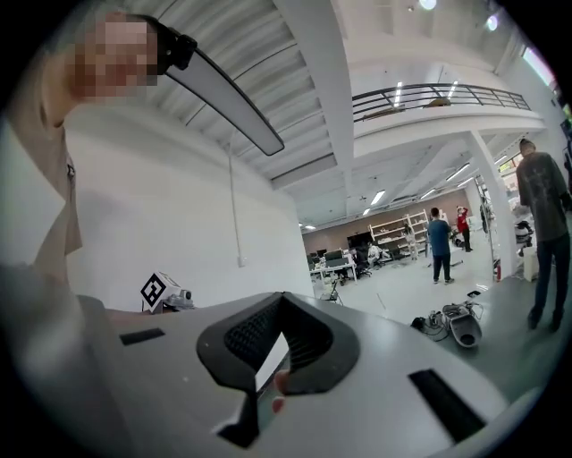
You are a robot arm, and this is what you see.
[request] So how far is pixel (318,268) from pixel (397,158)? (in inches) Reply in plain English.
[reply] The actual distance between pixel (318,268) and pixel (397,158) is close to 158.9 in.
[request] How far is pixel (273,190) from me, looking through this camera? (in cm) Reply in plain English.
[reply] From the viewpoint of this photo, pixel (273,190) is 224.7 cm away.
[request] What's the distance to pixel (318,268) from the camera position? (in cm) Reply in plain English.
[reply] Pixel (318,268) sits 468.1 cm from the camera.
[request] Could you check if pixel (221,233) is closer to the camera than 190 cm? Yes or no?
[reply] Yes
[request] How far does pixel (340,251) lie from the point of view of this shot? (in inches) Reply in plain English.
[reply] The z-distance from the camera to pixel (340,251) is 174.8 in.
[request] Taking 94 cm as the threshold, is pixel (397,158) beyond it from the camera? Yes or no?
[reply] Yes
